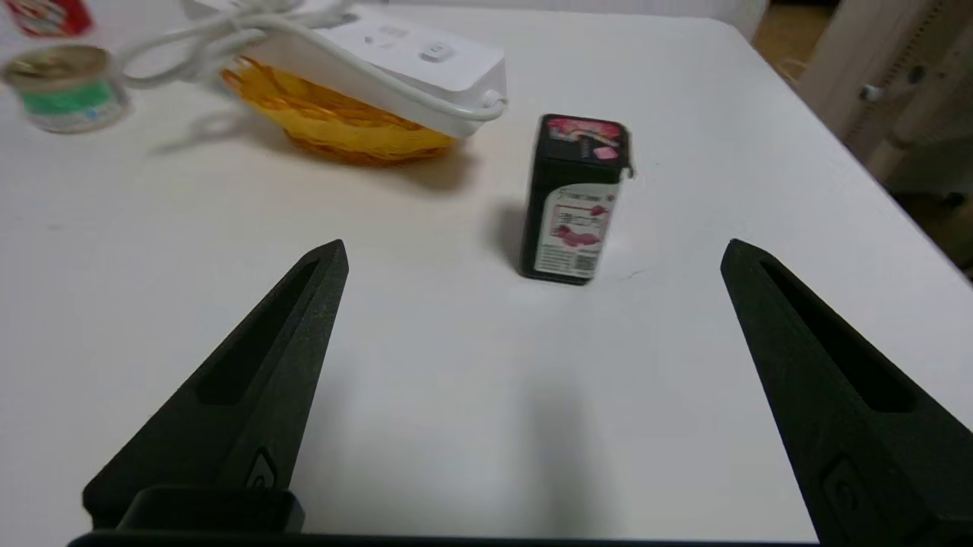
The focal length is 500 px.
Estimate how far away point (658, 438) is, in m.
0.23
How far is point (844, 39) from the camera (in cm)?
147.1
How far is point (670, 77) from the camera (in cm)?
46.7
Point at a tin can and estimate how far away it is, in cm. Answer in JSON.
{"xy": [58, 77], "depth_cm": 34.1}
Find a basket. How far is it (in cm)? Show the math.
Position in the image: (339, 128)
Endpoints: (227, 84), (418, 159)
Size in pixels = sqrt((418 - 227)^2 + (159 - 84)^2) = 205 px
Real size: about 13.5 cm
Distance from the camera = focal length * real size / size in pixels = 500 * 13.5 / 205 = 32.9 cm
